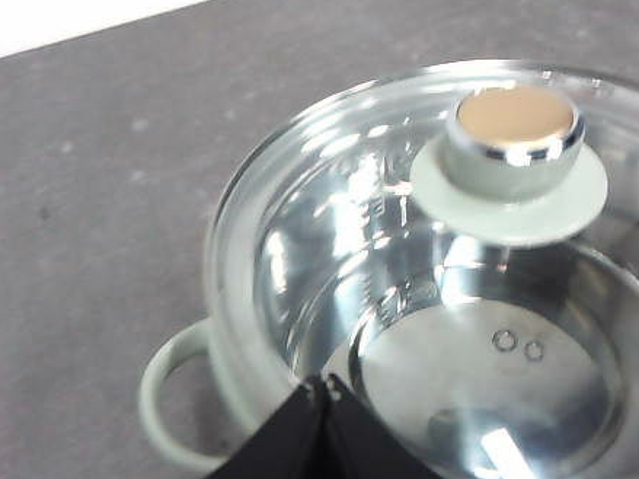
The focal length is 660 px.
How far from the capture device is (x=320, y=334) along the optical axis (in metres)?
0.342

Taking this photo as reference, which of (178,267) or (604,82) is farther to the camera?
(178,267)

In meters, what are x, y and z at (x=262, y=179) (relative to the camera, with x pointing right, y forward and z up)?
(-0.027, 0.315, 0.028)

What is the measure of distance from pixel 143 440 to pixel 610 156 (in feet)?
0.955

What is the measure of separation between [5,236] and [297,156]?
299 millimetres

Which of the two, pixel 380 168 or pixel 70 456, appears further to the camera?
pixel 70 456

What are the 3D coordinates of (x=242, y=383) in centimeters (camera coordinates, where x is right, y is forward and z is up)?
(-2.9, 24.7, -5.4)

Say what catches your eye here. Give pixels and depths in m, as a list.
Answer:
- lid [508, 160]: 0.217 m
- steamer [150, 396]: 0.249 m

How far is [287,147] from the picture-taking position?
0.325 meters

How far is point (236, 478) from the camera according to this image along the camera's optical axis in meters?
0.088

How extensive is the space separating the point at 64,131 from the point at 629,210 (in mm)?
483

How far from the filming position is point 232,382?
0.832 feet

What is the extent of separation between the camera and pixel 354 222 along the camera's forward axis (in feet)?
1.140

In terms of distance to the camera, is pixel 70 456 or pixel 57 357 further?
pixel 57 357

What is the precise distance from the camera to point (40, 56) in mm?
714

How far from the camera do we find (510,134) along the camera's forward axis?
0.728 ft

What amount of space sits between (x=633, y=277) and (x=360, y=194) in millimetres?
144

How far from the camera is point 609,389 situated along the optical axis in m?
0.332
